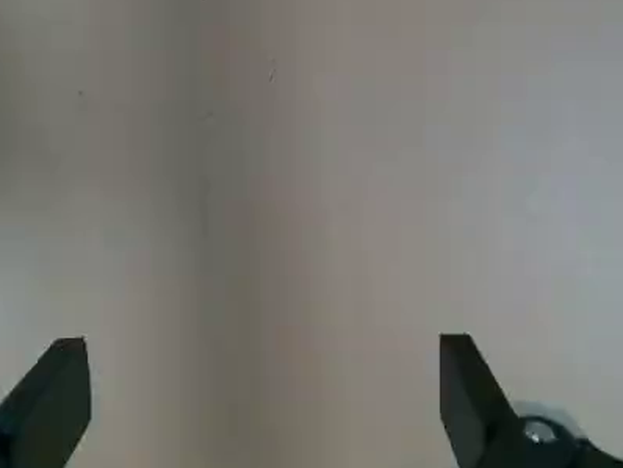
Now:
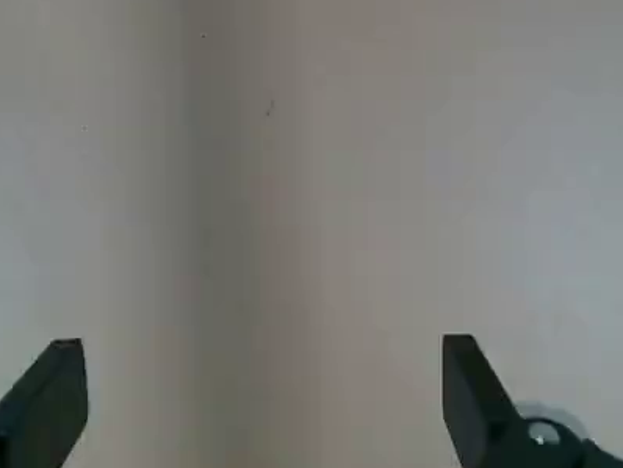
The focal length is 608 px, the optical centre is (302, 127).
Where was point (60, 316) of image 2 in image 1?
[59, 289]
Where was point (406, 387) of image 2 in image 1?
[412, 363]
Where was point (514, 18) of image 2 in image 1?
out of view
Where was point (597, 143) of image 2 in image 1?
[614, 116]
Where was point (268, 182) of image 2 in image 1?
[273, 153]
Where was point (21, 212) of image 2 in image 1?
[18, 182]
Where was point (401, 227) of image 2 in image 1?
[410, 201]
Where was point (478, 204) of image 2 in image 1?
[489, 178]
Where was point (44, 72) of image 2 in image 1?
[40, 38]
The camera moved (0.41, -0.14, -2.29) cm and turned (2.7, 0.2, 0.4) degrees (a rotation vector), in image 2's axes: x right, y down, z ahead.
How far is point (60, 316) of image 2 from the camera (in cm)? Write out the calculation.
Match in image 1: (59, 289)
Lens distortion: small
Corrected for the turn = (59, 289) rotated by (-2.7, -0.2, -0.4) degrees = (54, 322)
Parallax in x = 54 − 60 = -6 px, too small to triangulate
Depth by eye ≈ 64.0 cm
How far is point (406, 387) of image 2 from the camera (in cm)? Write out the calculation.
Match in image 1: (412, 363)
Lens distortion: small
Corrected for the turn = (412, 363) rotated by (-2.7, -0.2, -0.4) degrees = (414, 396)
Parallax in y = 396 − 387 = 9 px, too small to triangulate
Depth by eye ≈ 64.4 cm
